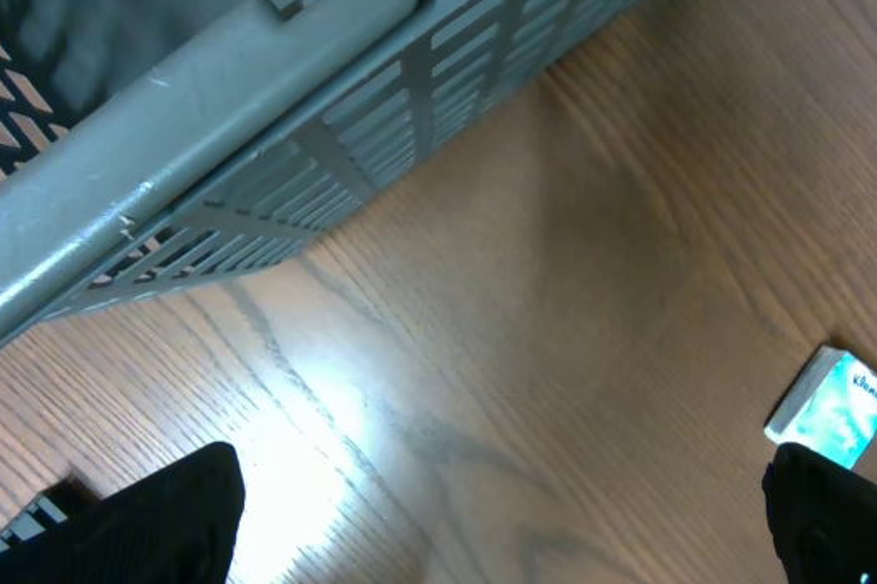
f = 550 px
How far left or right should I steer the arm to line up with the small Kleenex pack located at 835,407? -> Right by 0.216 metres.
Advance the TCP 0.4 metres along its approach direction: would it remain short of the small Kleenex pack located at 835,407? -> No.
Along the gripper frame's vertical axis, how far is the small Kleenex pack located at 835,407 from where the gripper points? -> Down by 0.151 metres.
